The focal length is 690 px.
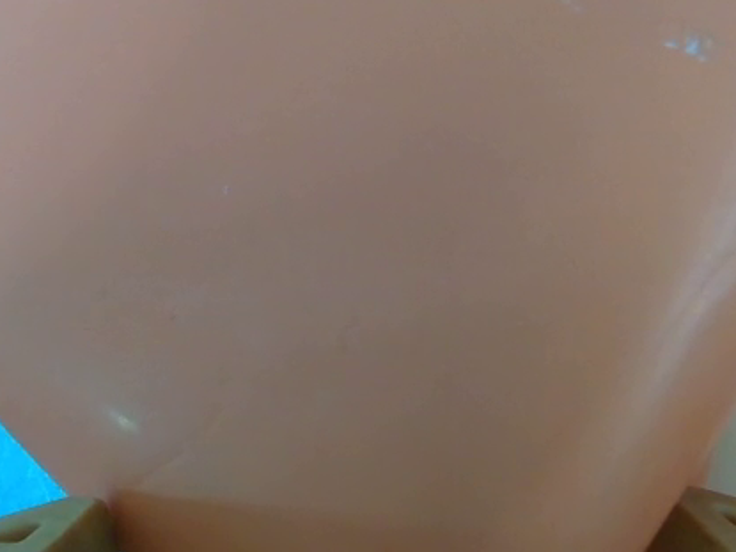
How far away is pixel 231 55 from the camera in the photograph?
0.090 metres

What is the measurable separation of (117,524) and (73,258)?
38mm

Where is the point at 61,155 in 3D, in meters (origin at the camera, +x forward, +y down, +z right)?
(0.098, -0.017, -0.044)

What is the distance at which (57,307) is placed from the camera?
96 millimetres

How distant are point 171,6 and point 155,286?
0.039 m

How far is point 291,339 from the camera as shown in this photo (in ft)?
0.282

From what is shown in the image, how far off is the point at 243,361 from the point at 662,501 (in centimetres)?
5.4

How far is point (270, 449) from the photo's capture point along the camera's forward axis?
0.088 metres

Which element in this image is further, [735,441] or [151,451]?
[735,441]

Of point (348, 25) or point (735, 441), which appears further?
point (735, 441)

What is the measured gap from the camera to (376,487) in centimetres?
8.3

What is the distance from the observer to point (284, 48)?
0.088 meters

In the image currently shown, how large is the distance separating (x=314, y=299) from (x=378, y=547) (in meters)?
0.031

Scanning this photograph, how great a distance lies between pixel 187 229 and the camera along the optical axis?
0.293 ft

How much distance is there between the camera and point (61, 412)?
95 millimetres

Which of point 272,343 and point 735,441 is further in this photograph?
point 735,441

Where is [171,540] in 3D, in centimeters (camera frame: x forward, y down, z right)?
(9.3, 3.6, -2.7)

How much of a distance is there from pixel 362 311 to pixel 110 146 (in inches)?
1.67

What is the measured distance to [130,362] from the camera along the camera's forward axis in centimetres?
9.0

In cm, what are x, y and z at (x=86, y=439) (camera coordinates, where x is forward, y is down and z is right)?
(9.3, 2.2, -3.8)

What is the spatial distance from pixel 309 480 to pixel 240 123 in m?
0.046
